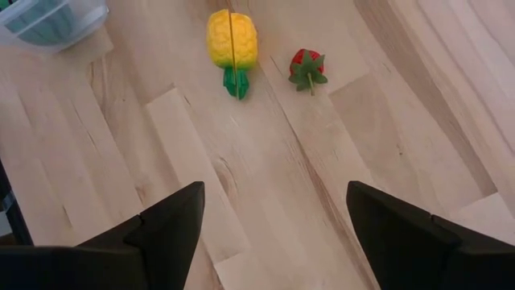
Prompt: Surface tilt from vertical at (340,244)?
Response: 90°

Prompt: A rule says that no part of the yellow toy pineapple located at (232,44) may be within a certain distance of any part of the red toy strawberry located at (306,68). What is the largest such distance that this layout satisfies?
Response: 0.03 metres

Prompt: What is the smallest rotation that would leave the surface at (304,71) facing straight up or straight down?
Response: 41°

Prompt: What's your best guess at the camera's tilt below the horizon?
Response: 81°

